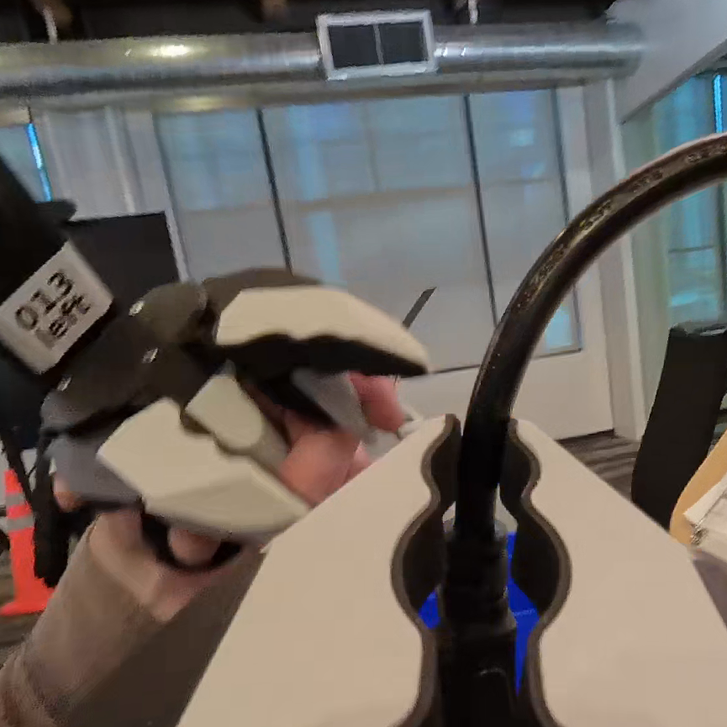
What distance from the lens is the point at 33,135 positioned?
5.18 m

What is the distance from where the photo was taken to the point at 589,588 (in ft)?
0.27

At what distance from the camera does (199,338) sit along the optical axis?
257 mm

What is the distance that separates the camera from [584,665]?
0.07m

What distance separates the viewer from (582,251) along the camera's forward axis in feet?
0.40

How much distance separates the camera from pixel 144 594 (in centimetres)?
29.6

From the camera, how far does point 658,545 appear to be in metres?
0.09

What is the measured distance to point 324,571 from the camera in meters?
0.09

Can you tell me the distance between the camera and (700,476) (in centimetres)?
41.0
